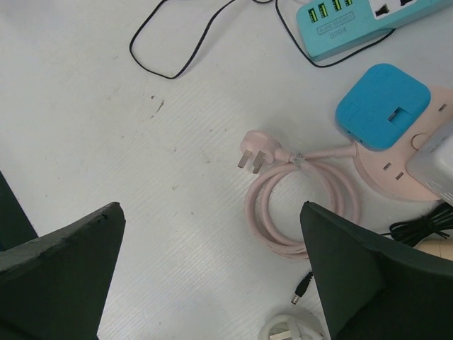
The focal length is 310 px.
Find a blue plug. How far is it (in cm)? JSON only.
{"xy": [384, 103], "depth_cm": 25.4}
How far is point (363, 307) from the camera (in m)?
0.089
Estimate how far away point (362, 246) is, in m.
0.090
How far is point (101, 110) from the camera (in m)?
0.383
